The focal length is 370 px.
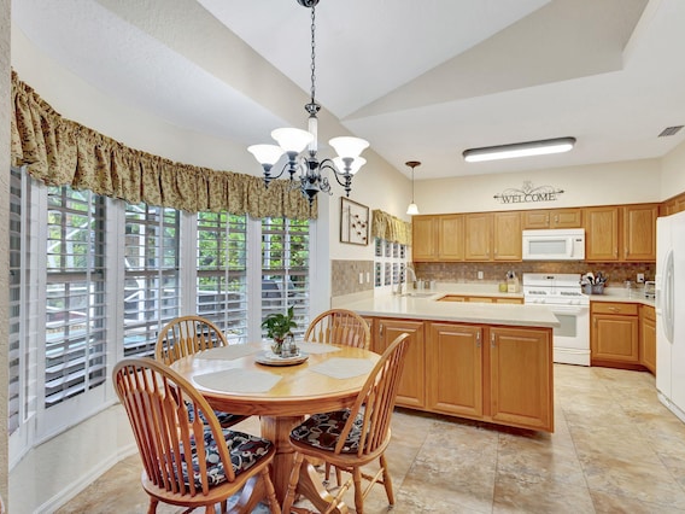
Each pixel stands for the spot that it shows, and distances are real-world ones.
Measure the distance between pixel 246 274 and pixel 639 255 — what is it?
15.7 feet

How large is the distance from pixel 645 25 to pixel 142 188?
3157 mm

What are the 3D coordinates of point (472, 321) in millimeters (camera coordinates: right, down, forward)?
(999, 497, 2829)

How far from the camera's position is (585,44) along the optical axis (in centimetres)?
249

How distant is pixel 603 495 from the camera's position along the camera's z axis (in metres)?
2.01

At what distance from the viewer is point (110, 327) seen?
7.57ft

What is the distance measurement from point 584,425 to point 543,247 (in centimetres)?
267

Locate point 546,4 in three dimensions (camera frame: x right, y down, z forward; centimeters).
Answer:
(145, -180, 260)

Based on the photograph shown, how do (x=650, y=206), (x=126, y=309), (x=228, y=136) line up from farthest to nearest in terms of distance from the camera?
(x=650, y=206) > (x=228, y=136) > (x=126, y=309)

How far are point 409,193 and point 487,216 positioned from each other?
3.98 feet

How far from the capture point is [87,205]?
215cm

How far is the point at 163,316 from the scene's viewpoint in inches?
105

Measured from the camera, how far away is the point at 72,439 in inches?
81.6

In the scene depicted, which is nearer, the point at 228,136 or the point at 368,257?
the point at 228,136

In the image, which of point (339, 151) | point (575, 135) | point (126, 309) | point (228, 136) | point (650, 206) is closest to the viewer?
point (339, 151)

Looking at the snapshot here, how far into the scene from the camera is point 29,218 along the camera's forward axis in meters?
1.83

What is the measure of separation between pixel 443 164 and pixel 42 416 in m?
4.61

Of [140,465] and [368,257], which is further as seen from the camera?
[368,257]

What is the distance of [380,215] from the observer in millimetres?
4399

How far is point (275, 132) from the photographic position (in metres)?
1.88

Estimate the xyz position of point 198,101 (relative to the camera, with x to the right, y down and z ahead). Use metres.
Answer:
(-0.92, -0.99, 2.39)

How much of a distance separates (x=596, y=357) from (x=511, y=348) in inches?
104

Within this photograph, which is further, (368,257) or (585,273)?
(585,273)
